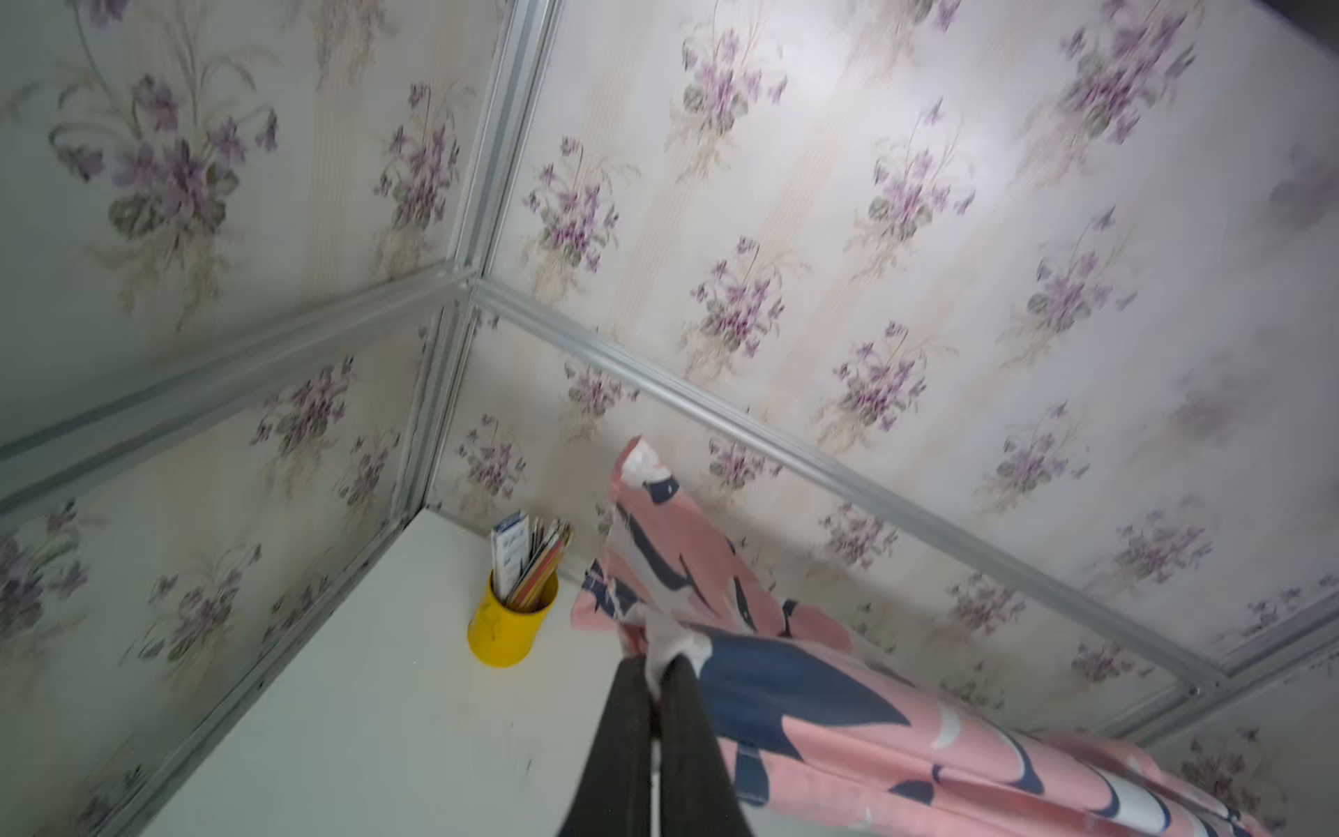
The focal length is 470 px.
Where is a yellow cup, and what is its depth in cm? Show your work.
Location: (504, 632)
Edge pixels: (480, 602), (539, 626)
Size in the image = √((539 - 480)² + (626 - 602)²) = 64 px
Actual size ≈ 7.9 cm
Depth = focal length · actual size / size in the image = 470 · 7.9 / 64 = 58.0 cm
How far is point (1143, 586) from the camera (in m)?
0.679
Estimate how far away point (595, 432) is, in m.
0.711
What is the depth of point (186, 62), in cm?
23.7
